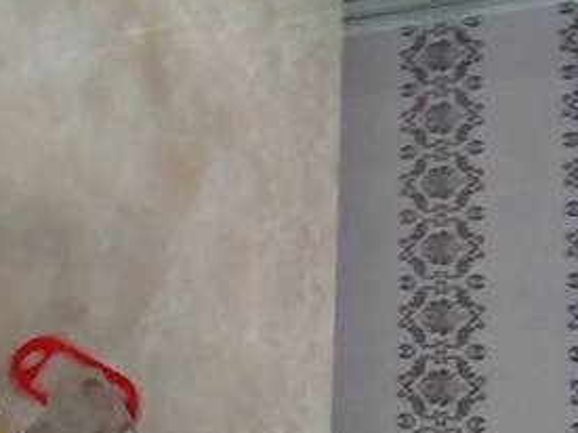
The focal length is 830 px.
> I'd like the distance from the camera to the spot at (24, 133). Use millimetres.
~278 mm
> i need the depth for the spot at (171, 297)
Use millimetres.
~384 mm
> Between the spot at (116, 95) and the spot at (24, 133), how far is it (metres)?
~0.072 m
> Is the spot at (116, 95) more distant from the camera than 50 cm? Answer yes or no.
no
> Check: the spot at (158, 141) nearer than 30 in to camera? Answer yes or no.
yes
